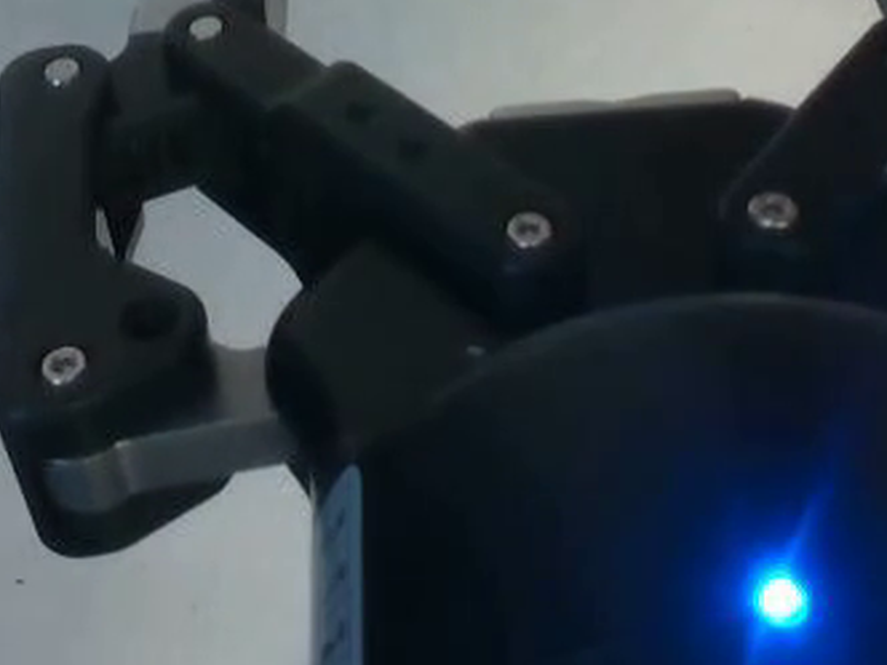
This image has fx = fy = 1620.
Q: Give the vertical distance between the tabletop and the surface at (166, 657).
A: 0.000 m
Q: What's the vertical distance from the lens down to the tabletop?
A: 0.332 m
